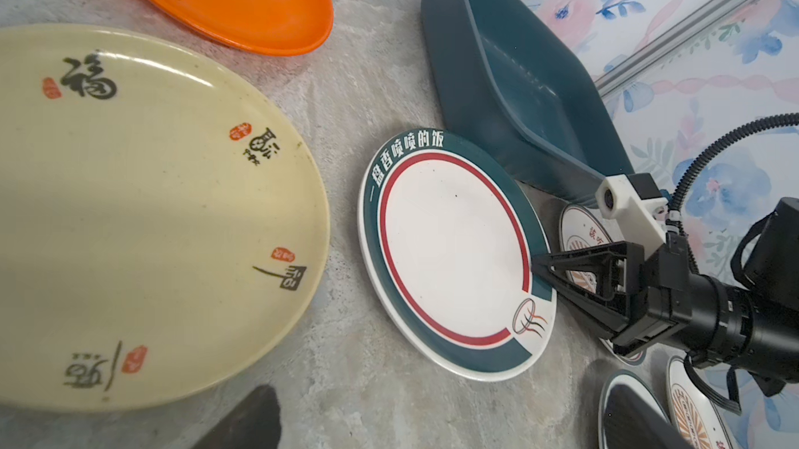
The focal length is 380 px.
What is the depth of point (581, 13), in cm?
67.4
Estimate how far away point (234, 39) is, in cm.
22.4
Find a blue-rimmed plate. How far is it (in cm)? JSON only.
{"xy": [453, 253], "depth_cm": 29.5}
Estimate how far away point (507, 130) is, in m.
0.342
